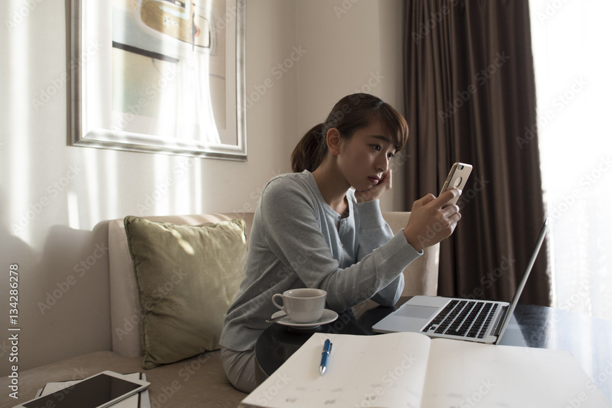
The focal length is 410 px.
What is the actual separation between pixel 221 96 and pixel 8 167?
972 millimetres

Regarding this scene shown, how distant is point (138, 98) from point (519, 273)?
1.85 metres

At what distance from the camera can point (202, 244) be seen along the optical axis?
58.0 inches

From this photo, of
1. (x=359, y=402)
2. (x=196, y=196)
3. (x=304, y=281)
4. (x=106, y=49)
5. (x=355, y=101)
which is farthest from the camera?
(x=196, y=196)

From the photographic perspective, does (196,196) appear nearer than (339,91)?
Yes

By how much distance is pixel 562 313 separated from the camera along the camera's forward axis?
0.94 metres

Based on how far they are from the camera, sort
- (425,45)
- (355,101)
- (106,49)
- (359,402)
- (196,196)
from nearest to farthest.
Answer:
(359,402) → (355,101) → (106,49) → (196,196) → (425,45)

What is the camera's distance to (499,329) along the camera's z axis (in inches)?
30.1

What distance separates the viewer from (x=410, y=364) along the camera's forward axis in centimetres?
55

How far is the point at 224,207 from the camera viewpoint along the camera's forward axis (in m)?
1.99

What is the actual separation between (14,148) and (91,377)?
2.43ft

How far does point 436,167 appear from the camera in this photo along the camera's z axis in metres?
2.17

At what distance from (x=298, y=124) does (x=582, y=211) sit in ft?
5.10

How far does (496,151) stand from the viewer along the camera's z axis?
198 cm

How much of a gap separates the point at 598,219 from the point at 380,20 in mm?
1445

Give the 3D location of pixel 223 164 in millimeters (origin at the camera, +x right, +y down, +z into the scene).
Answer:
(-399, -192, 1990)

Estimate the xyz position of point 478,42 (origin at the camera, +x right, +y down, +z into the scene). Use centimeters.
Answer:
(87, -82, 209)

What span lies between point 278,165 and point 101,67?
1094mm

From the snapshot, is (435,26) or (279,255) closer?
(279,255)

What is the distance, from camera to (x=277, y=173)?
2389 mm

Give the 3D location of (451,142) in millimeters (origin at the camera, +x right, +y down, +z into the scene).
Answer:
(763, -320, 2160)

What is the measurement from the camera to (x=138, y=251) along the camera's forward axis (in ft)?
4.40

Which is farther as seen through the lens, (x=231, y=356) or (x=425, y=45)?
(x=425, y=45)
